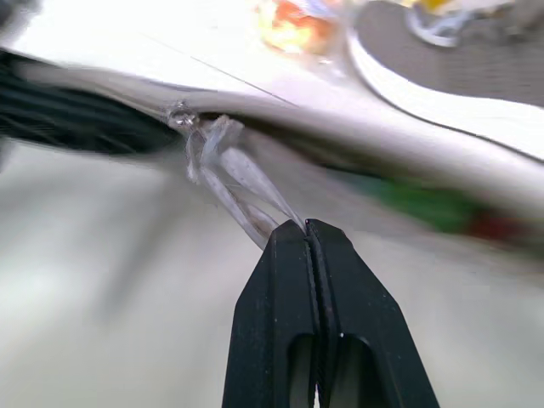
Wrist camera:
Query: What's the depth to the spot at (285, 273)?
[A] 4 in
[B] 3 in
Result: B
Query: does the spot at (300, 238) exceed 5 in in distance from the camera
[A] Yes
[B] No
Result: B
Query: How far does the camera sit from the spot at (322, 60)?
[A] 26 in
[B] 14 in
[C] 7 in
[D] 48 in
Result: B
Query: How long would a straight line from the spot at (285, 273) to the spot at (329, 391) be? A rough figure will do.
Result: 1 in
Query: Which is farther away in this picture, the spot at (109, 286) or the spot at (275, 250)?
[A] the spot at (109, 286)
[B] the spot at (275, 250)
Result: A
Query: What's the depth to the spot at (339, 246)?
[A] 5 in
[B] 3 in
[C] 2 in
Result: B
